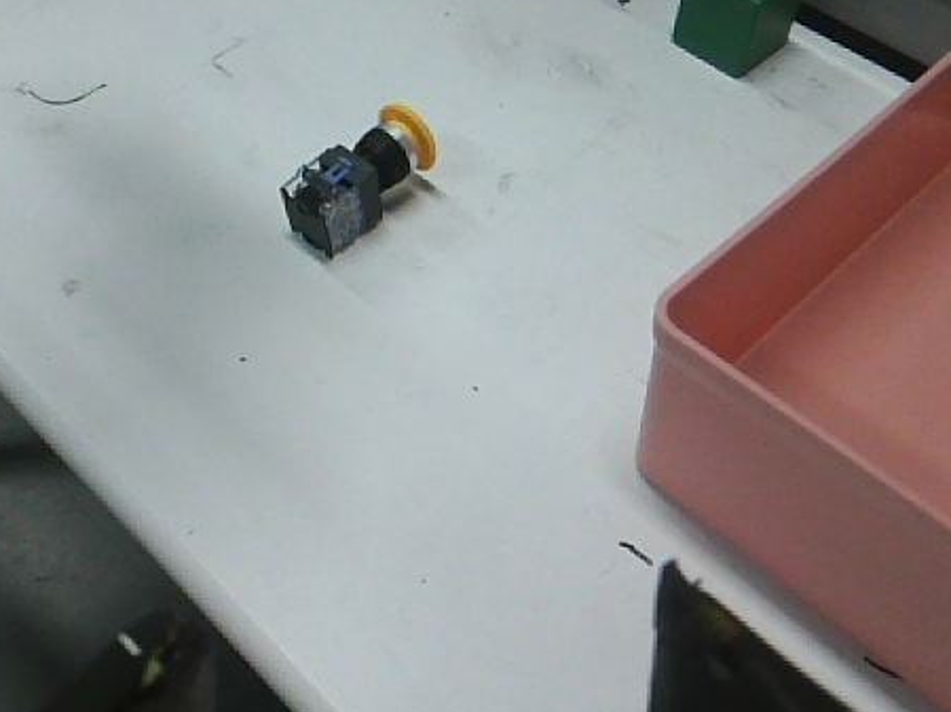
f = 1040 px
Laterally, the pink bin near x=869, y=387 lies away from the gripper tips by 0.198 meters to the right.
The camera sees the pink bin at a depth of 0.460 meters.
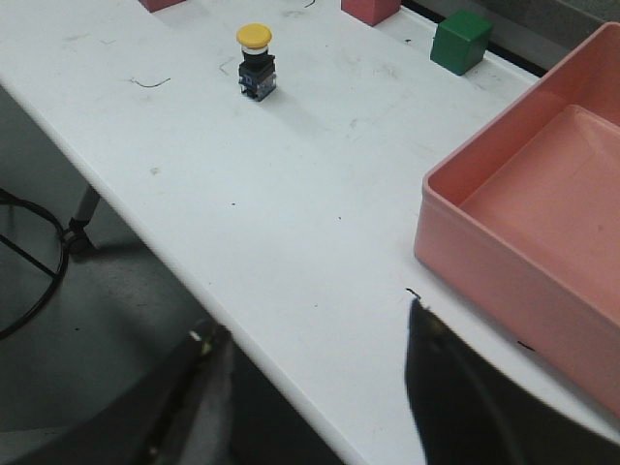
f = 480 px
Laterally, the pink bin near x=519, y=223 lies away from the gripper tips by 0.197 meters to the right.
The camera sees the pink bin near x=519, y=223 at a depth of 0.457 meters.
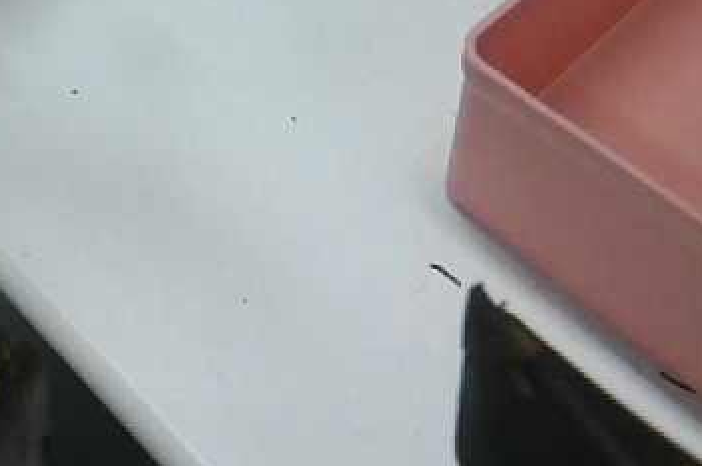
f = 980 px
Laterally, the pink bin near x=665, y=128 lies away from the gripper tips by 0.197 meters to the right.
The camera sees the pink bin near x=665, y=128 at a depth of 0.457 meters.
